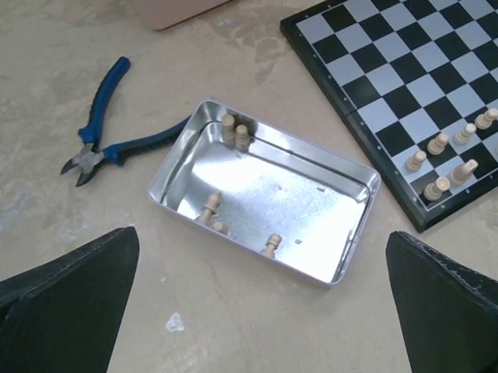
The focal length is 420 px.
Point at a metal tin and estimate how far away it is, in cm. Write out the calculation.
Location: (298, 192)
Edge pixels: (170, 149), (361, 231)
Span in pixels = sqrt((361 - 170)**2 + (231 - 149)**2) = 208 px
Actual span ~ 20.2 cm
Depth = focal length * actual span / span in pixels = 420 * 20.2 / 208 = 40.8 cm
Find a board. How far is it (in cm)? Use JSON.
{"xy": [426, 48], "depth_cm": 48.0}
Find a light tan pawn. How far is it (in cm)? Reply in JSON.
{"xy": [438, 143], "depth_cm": 41.8}
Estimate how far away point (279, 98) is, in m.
0.471
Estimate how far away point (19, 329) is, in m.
0.080
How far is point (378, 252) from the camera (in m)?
0.414
